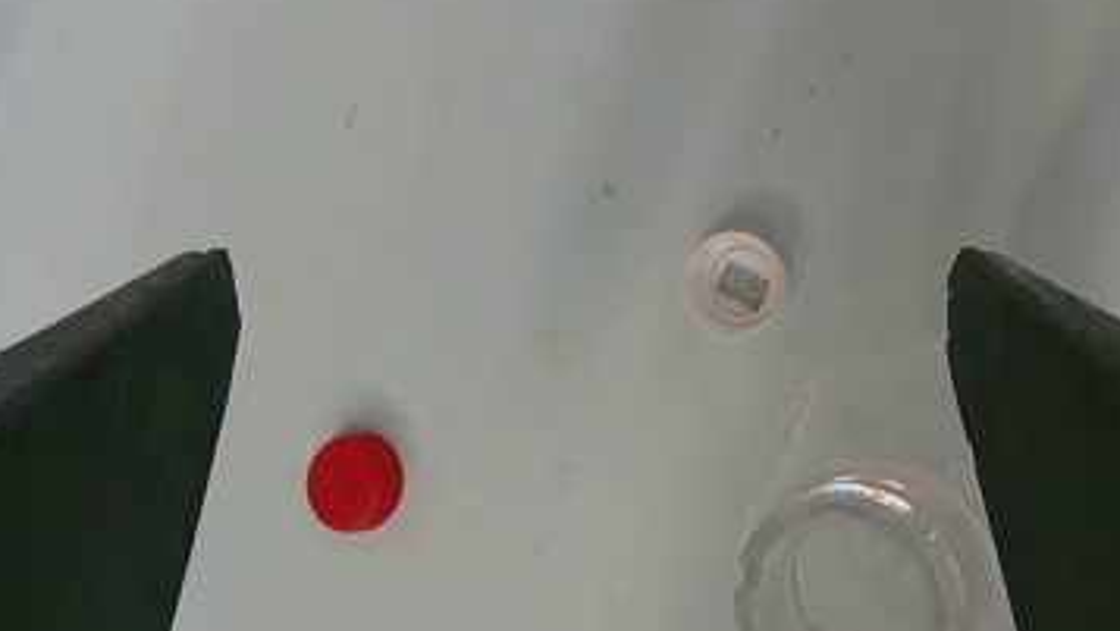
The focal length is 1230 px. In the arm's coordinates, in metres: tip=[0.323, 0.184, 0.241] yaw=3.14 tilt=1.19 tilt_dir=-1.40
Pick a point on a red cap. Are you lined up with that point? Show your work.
Red cap: at (356, 478)
Where the gripper would land if it went straight down: (918, 382)
Error right in the image ≈ -0.184 m
Error up in the image ≈ -0.026 m
Image right, in the arm's axes = (cos(yaw), sin(yaw)) = (cos(3.14), sin(3.14)) = (-1.000, 0.002)
Image up, in the arm's axes = (-sin(yaw), cos(yaw)) = (-0.002, -1.000)
Move = error right × image right + error up × image up = -0.184 × (-1.000, 0.002) + (-0.026) × (-0.002, -1.000) = (0.184, 0.026) m
Goal = tip + move = (0.323, 0.184) + (0.184, 0.026) = (0.507, 0.210) m
Length of the move = √(0.184² + 0.026²) = 0.186 m
Lined up (within 0.02 m)? 0.186 ≥ 0.02, so no
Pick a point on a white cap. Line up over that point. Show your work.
White cap: at (738, 277)
Where the gripper would land if it went straight down: (918, 382)
Error right in the image ≈ -0.050 m
Error up in the image ≈ 0.033 m
Image right, in the arm's axes = (cos(yaw), sin(yaw)) = (cos(3.14), sin(3.14)) = (-1.000, 0.002)
Image up, in the arm's axes = (-sin(yaw), cos(yaw)) = (-0.002, -1.000)
Move = error right × image right + error up × image up = -0.050 × (-1.000, 0.002) + 0.033 × (-0.002, -1.000) = (0.050, -0.033) m
Goal = tip + move = (0.323, 0.184) + (0.050, -0.033) = (0.373, 0.151) m
Length of the move = √(0.050² + (-0.033)²) = 0.060 m
Lined up before moving (within 0.02 m)? 0.060 ≥ 0.02, so no
